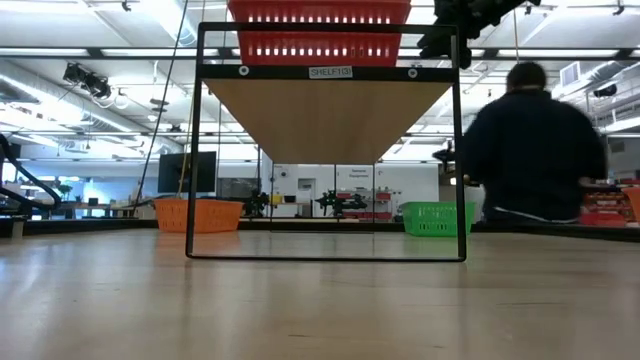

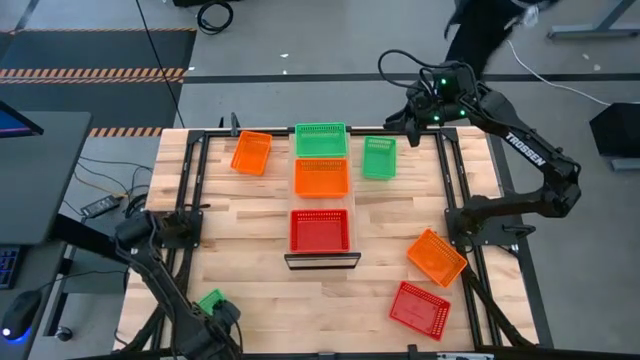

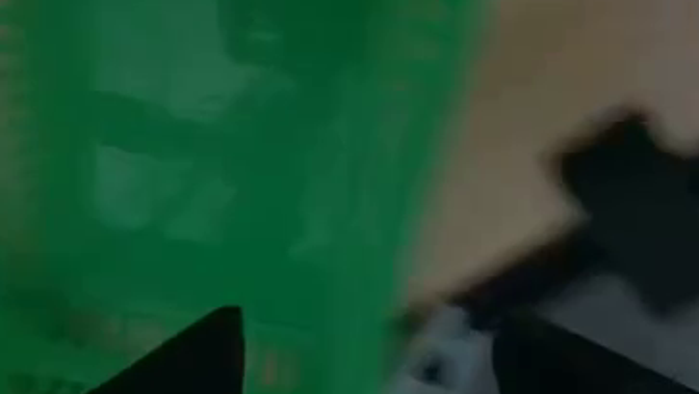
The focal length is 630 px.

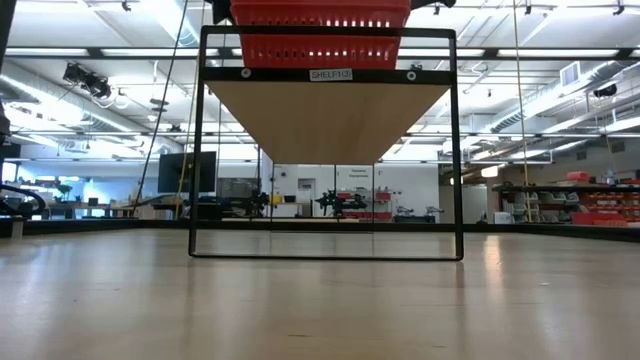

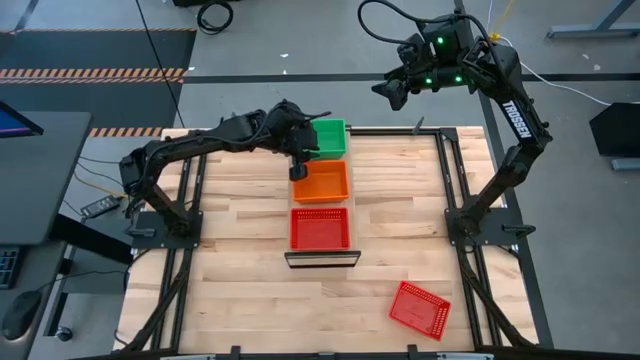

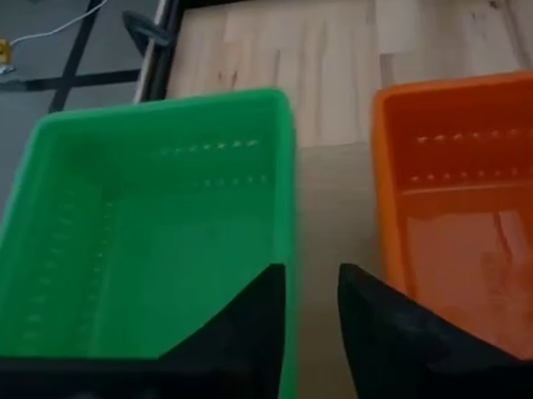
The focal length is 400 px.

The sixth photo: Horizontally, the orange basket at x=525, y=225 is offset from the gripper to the right.
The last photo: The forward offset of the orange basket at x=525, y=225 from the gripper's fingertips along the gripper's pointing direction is sixty-six millimetres.
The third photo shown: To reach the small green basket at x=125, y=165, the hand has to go left.
